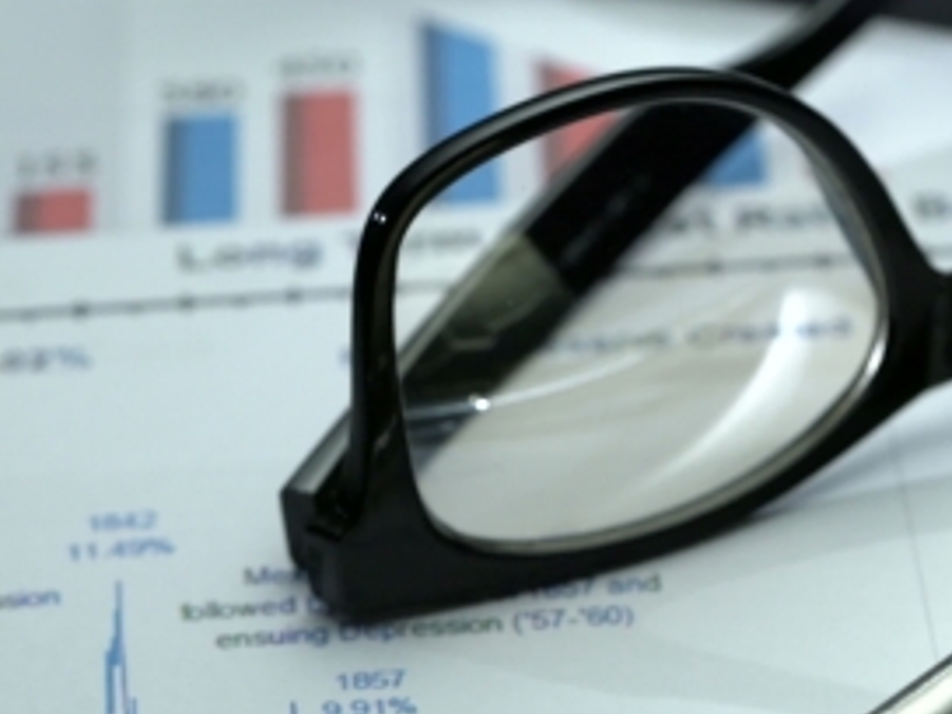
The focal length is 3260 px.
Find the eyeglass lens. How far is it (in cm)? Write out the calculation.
Pixel: (635, 351)
Endpoints: (414, 456), (852, 250)
Apparent size = √((852 − 414)² + (456 − 250)²) = 484 px
Real size ≈ 4.9 cm
Distance from the camera = focal length × real size ÷ apparent size = 3260 × 4.9 ÷ 484 = 33.0 cm
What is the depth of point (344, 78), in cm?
36.7
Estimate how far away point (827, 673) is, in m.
0.306
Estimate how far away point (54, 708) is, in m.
0.307
